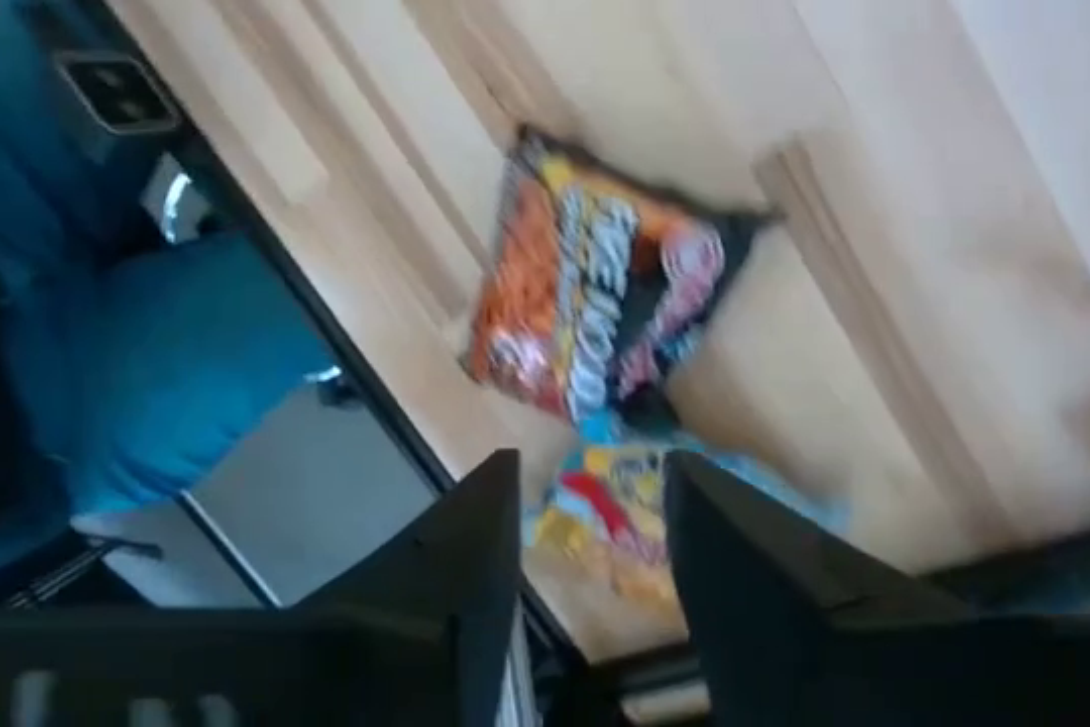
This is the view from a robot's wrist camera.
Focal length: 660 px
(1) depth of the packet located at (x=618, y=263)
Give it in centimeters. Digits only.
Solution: 26.1
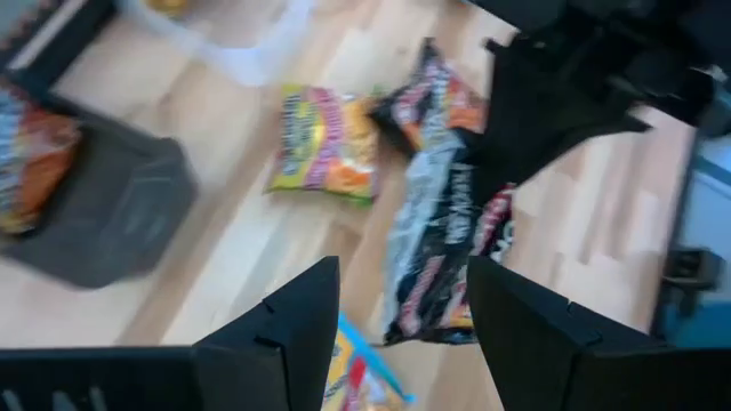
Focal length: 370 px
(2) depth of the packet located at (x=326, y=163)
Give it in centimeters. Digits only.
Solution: 37.4
